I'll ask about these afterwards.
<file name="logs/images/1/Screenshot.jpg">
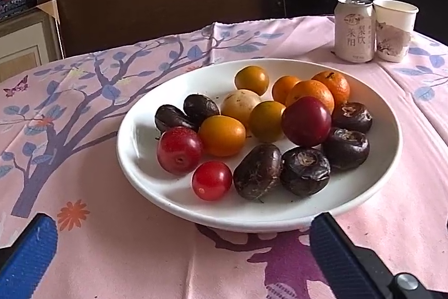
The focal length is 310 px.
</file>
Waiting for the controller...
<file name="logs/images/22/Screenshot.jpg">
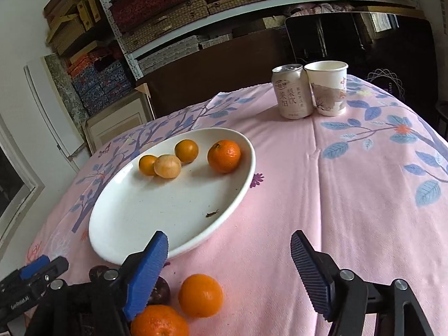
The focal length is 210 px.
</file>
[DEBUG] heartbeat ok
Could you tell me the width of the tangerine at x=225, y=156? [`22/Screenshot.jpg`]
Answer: Close to 4.5 cm.
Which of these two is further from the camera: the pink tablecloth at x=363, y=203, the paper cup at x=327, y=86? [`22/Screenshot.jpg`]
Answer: Farther: the paper cup
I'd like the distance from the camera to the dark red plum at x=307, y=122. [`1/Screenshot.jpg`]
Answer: Maybe 22.4 cm.
